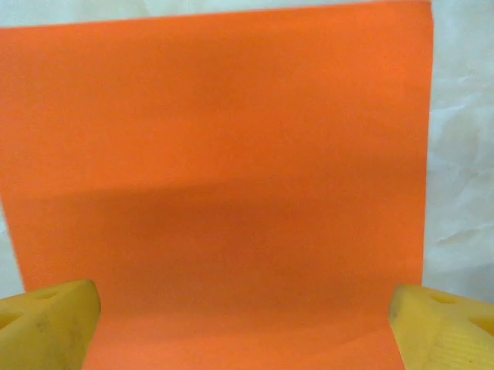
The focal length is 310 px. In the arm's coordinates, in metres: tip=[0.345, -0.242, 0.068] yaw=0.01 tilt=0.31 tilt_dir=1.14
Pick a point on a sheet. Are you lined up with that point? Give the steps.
Sheet: at (224, 154)
Where the gripper would land: (229, 241)
Error right in the image ≈ -0.003 m
Error up in the image ≈ 0.041 m
Image right, in the arm's axes = (cos(yaw), sin(yaw)) = (cos(0.01), sin(0.01)) = (1.000, 0.010)
Image up, in the arm's axes = (-sin(yaw), cos(yaw)) = (-0.010, 1.000)
Move = error right · image right + error up · image up = -0.003 · (1.000, 0.010) + 0.041 · (-0.010, 1.000) = (-0.003, 0.041) m
New position = tip + move = (0.345, -0.242) + (-0.003, 0.041) = (0.342, -0.201) m
Length of the move = √((-0.003)² + 0.041²) = 0.041 m
Lined up (within 0.02 m)? 0.041 ≥ 0.02, so no
